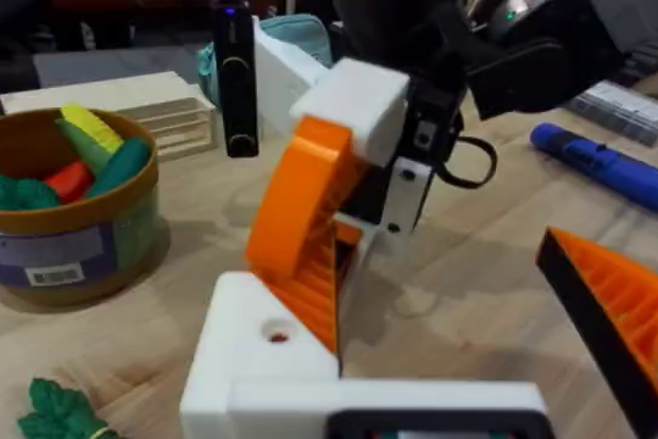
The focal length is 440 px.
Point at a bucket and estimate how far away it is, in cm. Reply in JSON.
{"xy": [62, 254], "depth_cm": 28.8}
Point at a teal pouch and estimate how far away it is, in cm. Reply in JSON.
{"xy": [297, 29], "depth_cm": 64.3}
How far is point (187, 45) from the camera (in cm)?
150.9
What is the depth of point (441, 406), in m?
0.081
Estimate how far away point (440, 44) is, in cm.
27.4
